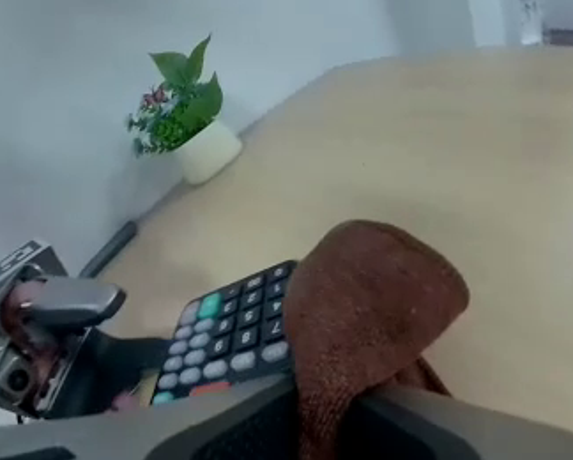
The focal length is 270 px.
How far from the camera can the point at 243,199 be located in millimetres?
367

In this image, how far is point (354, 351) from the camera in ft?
0.296

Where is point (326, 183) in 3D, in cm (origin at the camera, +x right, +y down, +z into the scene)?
(4.4, -5.3, 29.4)

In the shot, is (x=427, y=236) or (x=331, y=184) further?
(x=331, y=184)

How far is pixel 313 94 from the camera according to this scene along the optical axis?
57.9 centimetres

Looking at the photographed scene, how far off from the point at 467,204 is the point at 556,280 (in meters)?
0.088

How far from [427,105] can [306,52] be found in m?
0.515

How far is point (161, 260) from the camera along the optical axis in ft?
1.205

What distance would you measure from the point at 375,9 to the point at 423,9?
0.215 metres

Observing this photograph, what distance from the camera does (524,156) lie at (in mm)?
177

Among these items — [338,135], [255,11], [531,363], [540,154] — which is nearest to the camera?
[531,363]

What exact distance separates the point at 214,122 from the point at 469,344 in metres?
0.490

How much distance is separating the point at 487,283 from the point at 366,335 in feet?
0.329

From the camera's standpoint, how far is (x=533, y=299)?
110 mm

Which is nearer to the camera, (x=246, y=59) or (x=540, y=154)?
(x=540, y=154)

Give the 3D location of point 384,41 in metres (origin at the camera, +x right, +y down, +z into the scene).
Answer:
(0.345, -0.708, 0.835)

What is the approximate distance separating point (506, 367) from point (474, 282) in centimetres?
5.5

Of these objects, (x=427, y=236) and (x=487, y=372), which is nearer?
(x=487, y=372)

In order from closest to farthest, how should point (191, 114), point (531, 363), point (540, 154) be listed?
point (531, 363), point (540, 154), point (191, 114)

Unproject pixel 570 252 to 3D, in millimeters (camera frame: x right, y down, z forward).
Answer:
(174, 12, 111)

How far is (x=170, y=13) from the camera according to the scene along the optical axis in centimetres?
46.9

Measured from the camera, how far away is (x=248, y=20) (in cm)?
56.5

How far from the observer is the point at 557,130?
0.568 ft
